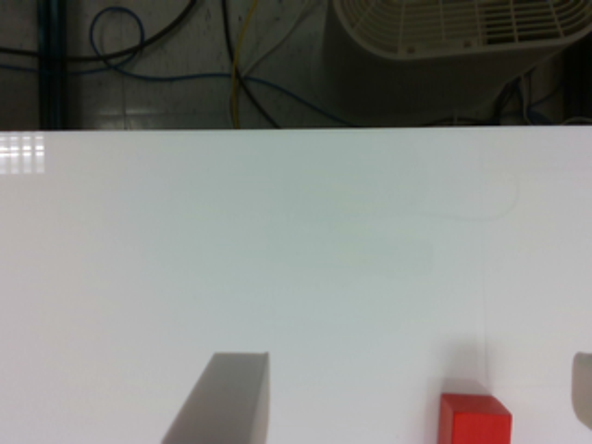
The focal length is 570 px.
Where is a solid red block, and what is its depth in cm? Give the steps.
Location: (472, 419)
Endpoints: (441, 419), (511, 419)
Apparent size = 511 − 441 = 70 px
Real size ≈ 3.4 cm
Depth = focal length × real size / apparent size = 570 × 3.4 / 70 = 27.7 cm
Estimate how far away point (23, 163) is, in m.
0.30
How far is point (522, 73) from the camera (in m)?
0.93
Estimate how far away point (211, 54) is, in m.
1.22
